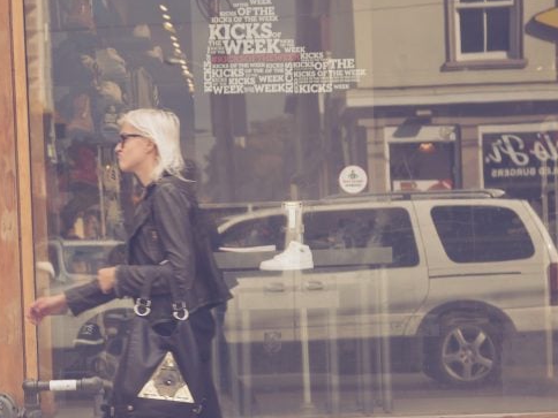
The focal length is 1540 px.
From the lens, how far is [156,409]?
18.9 ft

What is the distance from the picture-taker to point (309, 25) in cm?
780

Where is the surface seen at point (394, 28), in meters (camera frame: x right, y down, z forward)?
(0.58, -0.91, 7.79)

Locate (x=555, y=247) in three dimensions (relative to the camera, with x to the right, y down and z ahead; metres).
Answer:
(1.38, 0.19, 7.72)

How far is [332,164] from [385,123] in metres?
0.33

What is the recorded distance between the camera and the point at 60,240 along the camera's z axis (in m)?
7.65

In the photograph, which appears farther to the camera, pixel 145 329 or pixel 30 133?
pixel 30 133

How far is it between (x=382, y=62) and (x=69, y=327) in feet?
6.75

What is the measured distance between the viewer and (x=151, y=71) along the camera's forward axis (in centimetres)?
774

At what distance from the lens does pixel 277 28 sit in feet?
25.6

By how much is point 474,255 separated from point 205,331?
212cm

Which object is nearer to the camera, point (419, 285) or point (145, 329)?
point (145, 329)

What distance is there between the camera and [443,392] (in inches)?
304

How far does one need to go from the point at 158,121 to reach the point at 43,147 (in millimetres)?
1682

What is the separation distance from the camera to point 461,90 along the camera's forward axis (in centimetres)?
778

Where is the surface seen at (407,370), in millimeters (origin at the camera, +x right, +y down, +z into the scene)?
(647, 812, 7742)

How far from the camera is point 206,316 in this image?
240 inches

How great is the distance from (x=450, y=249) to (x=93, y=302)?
7.63ft

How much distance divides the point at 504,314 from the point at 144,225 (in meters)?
2.42

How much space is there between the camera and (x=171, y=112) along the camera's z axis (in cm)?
769
